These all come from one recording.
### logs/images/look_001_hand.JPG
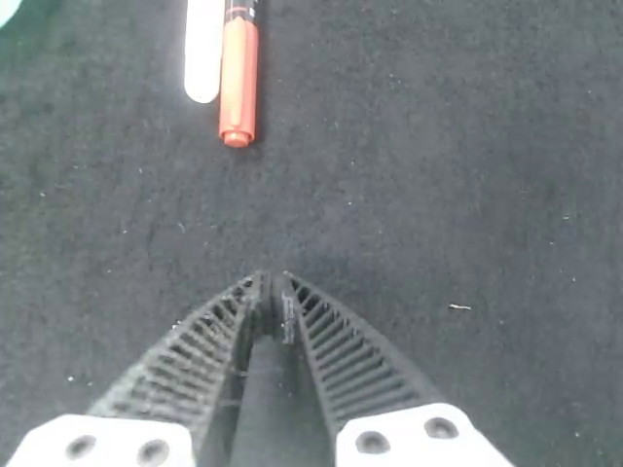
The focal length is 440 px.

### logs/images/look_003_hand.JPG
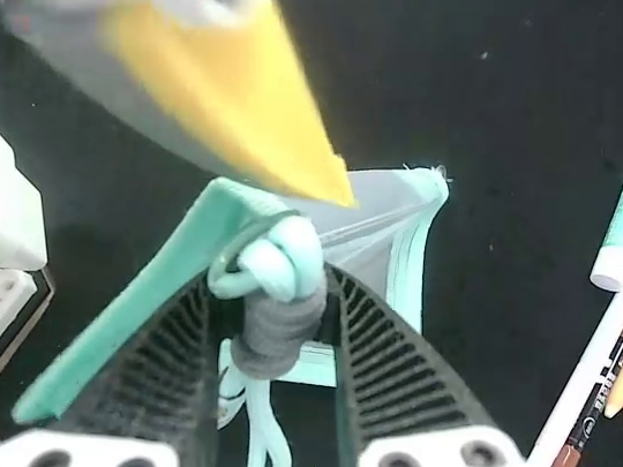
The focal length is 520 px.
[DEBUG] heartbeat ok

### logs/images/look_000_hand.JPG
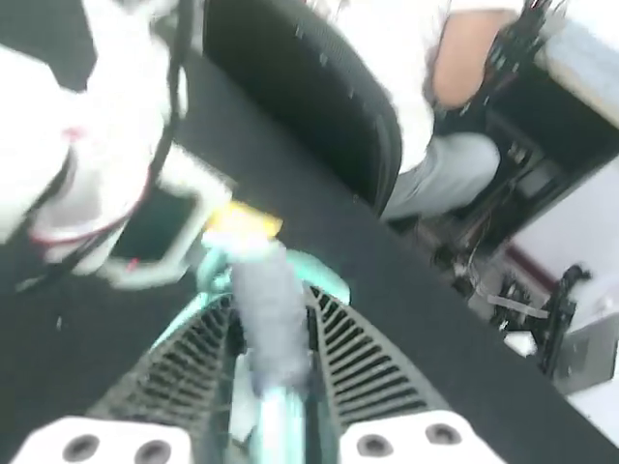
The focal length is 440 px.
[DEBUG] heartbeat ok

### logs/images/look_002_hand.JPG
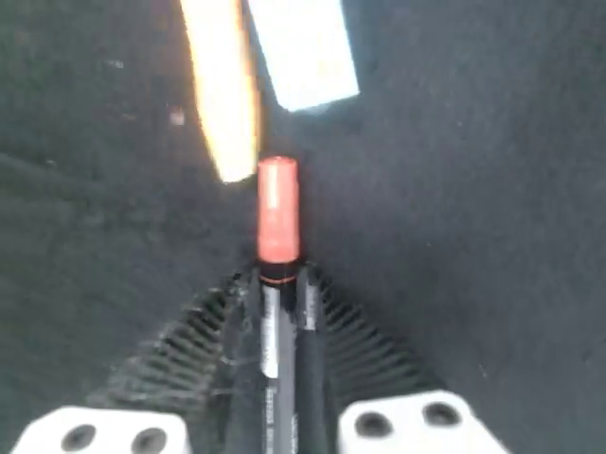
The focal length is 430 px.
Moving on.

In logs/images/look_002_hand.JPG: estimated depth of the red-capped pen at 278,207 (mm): 105
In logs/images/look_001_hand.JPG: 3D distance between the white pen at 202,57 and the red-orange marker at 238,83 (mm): 17
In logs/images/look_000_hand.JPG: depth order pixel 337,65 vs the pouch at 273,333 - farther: pixel 337,65
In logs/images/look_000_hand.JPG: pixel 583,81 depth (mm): 1044
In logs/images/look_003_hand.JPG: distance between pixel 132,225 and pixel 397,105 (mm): 169
